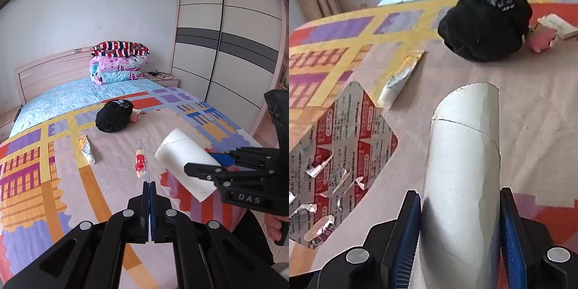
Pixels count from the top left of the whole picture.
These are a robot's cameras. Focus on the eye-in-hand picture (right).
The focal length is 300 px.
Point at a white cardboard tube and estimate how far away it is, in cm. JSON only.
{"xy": [464, 200], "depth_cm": 10.3}
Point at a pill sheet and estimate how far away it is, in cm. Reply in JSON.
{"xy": [340, 161], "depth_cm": 14.9}
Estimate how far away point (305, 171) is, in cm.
13.5
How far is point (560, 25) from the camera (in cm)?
31.4
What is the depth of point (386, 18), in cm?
42.8
